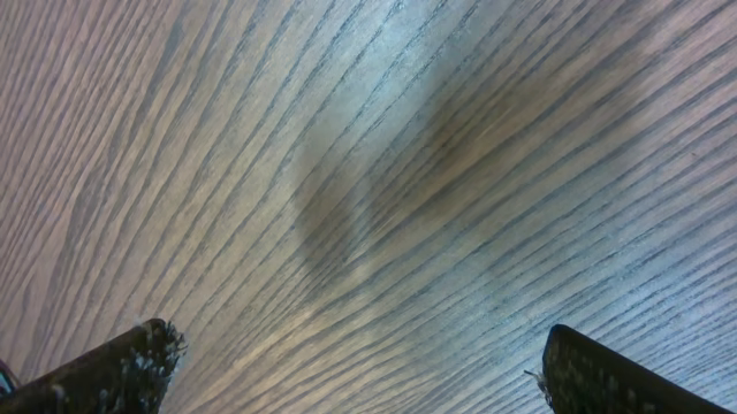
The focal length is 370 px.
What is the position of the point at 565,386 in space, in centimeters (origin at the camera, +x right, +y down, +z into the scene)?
(4.6, 4.2, 8.5)

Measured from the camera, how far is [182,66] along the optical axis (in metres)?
0.154

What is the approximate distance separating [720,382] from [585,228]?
8.2 centimetres

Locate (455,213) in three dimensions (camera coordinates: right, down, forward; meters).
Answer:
(0.035, 0.003, 0.147)

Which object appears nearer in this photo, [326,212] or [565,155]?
[565,155]

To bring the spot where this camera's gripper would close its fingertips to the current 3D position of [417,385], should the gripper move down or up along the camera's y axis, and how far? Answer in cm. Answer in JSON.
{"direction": "down", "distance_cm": 5.1}

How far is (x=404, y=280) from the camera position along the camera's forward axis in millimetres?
161

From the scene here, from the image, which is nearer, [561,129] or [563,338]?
[563,338]

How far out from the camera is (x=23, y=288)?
224 millimetres

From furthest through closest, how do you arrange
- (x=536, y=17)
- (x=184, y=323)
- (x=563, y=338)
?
(x=184, y=323) → (x=536, y=17) → (x=563, y=338)

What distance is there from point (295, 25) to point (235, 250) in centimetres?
10.3

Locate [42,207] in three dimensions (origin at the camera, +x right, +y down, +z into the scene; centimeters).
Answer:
(-17.4, 0.1, 19.9)

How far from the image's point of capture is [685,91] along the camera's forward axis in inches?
4.61

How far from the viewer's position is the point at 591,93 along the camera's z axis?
0.123 metres

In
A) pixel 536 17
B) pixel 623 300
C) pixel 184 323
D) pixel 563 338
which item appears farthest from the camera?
pixel 184 323

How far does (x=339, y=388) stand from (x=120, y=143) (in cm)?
16.0

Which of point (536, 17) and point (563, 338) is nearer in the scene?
point (563, 338)

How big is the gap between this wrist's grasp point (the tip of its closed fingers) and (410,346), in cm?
8.5

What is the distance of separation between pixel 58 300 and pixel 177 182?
0.126 m

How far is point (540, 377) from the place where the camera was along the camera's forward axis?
0.161 metres

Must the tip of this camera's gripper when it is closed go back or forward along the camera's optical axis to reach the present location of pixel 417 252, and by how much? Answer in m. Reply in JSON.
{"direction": "forward", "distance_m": 0.061}

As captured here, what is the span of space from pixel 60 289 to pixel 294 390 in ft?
0.492

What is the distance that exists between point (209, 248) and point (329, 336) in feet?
0.238

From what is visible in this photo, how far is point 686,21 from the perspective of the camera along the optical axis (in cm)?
11.2

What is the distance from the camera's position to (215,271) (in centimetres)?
18.5

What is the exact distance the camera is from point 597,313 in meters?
0.146

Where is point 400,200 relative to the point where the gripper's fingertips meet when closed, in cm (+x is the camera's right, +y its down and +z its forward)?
(1.4, -3.7, 5.6)
